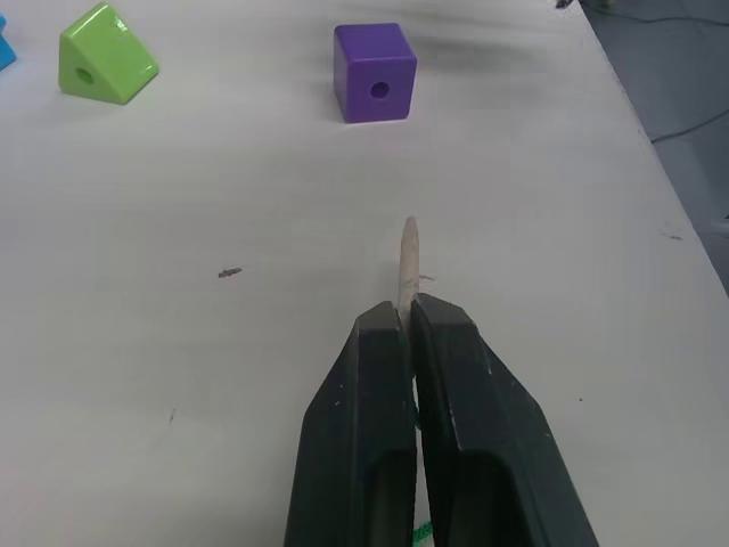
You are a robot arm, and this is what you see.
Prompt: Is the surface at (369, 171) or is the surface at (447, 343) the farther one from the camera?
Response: The surface at (369, 171).

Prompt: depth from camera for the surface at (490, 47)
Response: 24.9 centimeters.

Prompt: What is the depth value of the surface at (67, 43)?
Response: 17.3 centimeters.

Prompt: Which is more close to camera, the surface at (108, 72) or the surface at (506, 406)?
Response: The surface at (506, 406).

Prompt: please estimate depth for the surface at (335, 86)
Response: 20.2 centimeters.

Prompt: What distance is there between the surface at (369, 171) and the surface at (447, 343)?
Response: 11.9 centimeters.

